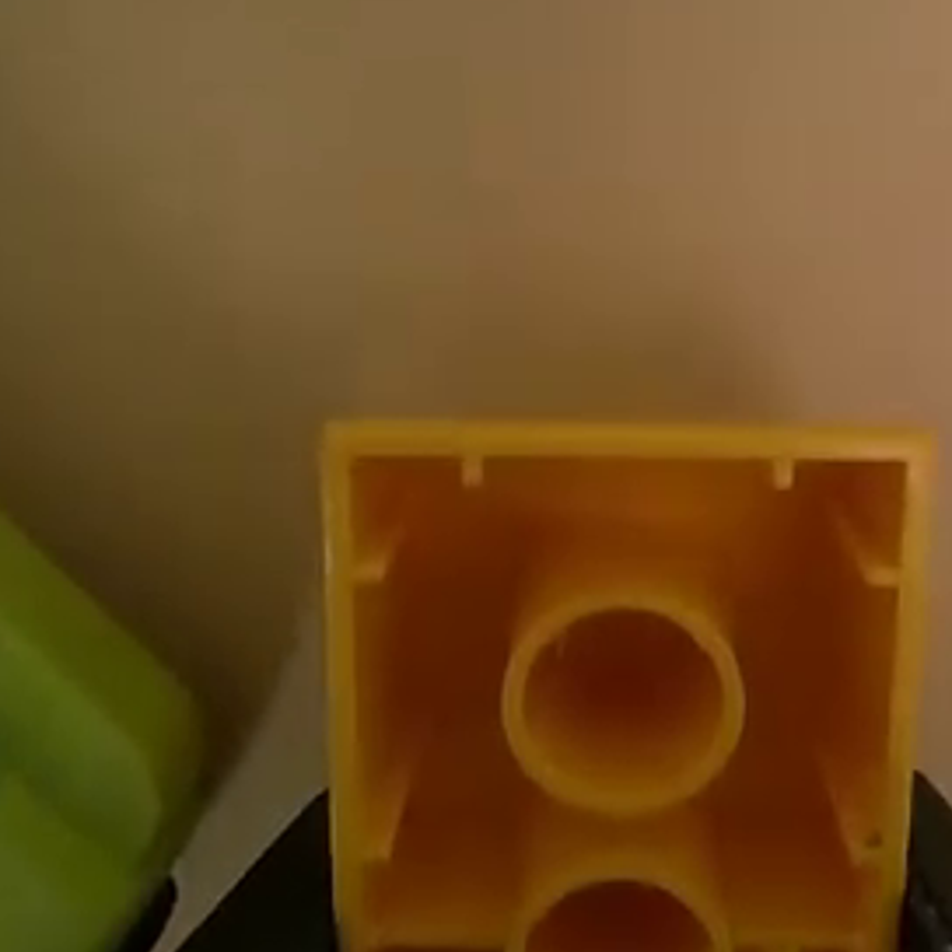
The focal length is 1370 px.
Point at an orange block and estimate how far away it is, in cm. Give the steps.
Pixel: (631, 645)
Endpoints: (334, 806), (908, 806)
Size in the image = 908 - 334 = 574 px
Physical size ~ 3.1 cm
Distance = focal length * physical size / size in the image = 1370 * 3.1 / 574 = 7.4 cm
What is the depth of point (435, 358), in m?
0.10
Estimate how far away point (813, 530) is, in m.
0.08
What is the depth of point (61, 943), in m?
0.07
